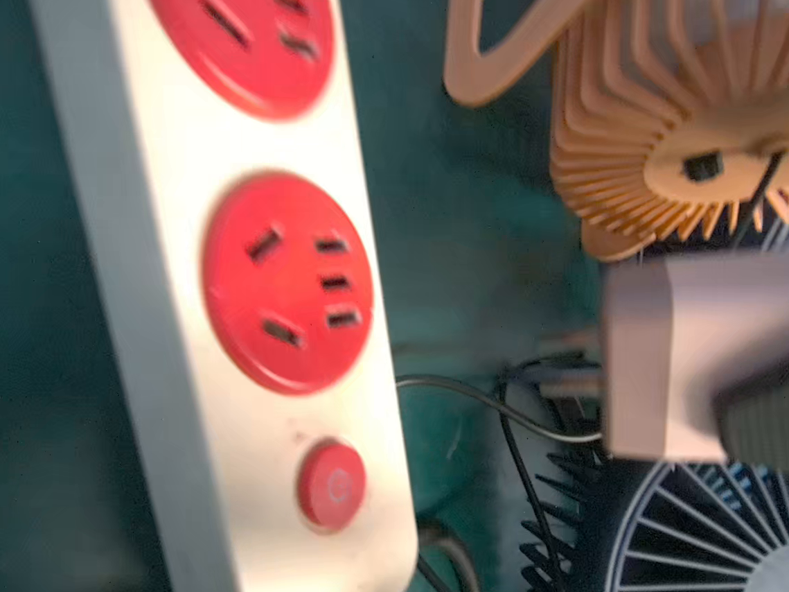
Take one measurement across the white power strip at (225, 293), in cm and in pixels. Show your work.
Real size: about 4.5 cm
Edges: (107, 314), (376, 268)
Apparent size = sqrt((376 - 107)^2 + (314 - 268)^2) = 273 px
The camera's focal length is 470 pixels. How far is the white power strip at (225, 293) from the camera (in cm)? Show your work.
Depth = focal length * real size / apparent size = 470 * 4.5 / 273 = 7.7 cm
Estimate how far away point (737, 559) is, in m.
0.14
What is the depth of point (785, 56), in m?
0.12
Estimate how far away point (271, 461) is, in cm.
7.2
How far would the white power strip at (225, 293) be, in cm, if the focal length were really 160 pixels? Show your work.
Depth = focal length * real size / apparent size = 160 * 4.5 / 273 = 2.6 cm
